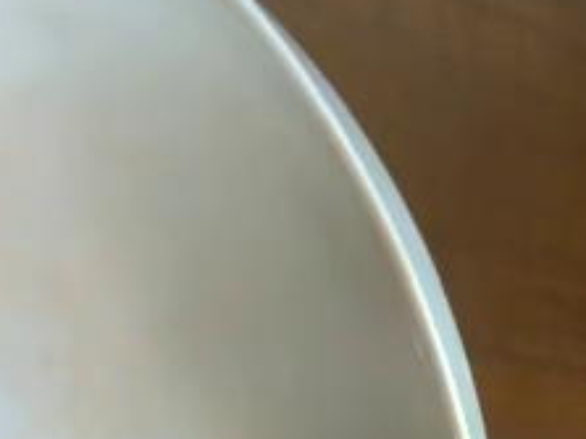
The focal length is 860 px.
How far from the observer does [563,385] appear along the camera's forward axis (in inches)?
17.30

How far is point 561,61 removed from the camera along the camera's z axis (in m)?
0.557

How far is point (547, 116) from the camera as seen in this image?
526 mm

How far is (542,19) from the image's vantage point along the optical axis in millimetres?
565

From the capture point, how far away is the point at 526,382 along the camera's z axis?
0.427 m

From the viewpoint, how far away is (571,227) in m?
0.494

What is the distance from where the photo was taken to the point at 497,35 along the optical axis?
0.530m
